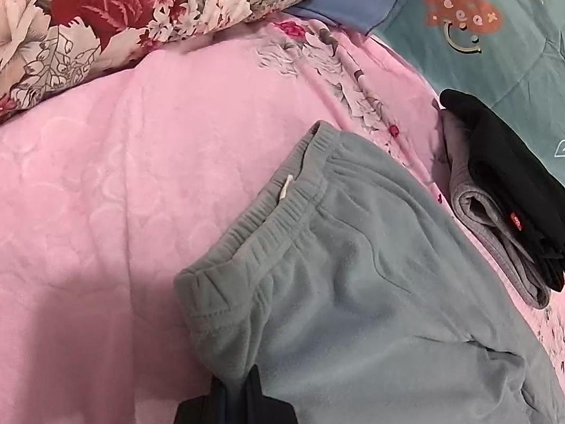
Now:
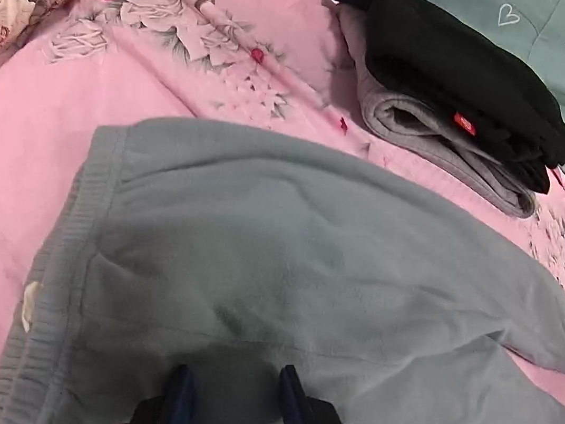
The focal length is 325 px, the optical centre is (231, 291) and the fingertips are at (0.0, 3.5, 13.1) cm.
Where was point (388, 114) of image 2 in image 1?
[467, 202]
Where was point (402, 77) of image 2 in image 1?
[486, 179]
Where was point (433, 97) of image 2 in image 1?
[501, 197]
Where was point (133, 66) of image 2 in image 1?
[318, 100]
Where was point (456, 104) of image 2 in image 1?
[513, 206]
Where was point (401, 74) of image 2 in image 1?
[487, 177]
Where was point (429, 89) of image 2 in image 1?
[499, 192]
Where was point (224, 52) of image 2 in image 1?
[372, 119]
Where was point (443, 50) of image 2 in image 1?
[514, 168]
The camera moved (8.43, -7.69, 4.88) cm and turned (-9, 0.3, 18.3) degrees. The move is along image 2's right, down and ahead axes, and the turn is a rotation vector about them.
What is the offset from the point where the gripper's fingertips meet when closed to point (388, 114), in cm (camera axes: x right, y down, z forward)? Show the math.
Match in image 1: (467, 202)
Lens distortion: too large to triangulate
Depth: about 20.1 cm
Right of the camera: about 12.0 cm
Down from the camera: about -13.6 cm
Offset = (right, down, depth) - fingertips = (12.0, -13.6, 20.1) - (0.0, 3.5, 13.1) = (12.0, -17.1, 7.0) cm
If I closed now, would that point be between the fingertips? no
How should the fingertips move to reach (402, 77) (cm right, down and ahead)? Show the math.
Match in image 1: (486, 179)
Lens distortion: too large to triangulate
Depth: about 15.4 cm
Right of the camera: about 11.1 cm
Down from the camera: about -13.9 cm
Offset = (right, down, depth) - fingertips = (11.1, -13.9, 15.4) - (0.0, 3.5, 13.1) = (11.1, -17.4, 2.3) cm
If I closed now, would that point be between the fingertips? no
